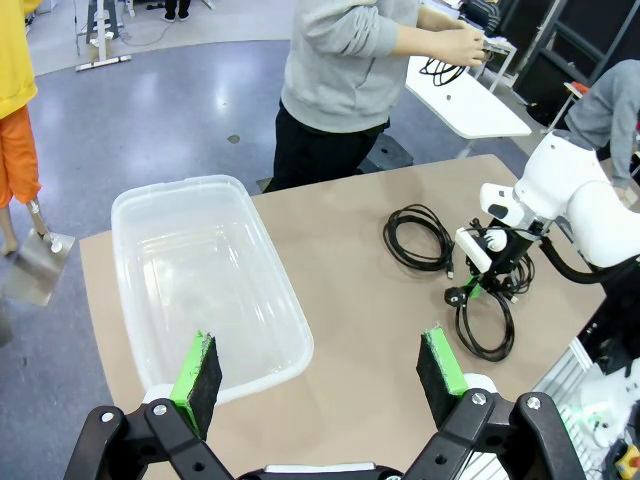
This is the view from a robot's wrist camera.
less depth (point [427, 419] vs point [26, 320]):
point [427, 419]
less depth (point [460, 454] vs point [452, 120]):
point [460, 454]
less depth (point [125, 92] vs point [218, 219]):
point [218, 219]
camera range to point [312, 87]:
29.9 in
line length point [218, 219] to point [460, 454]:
22.3 in
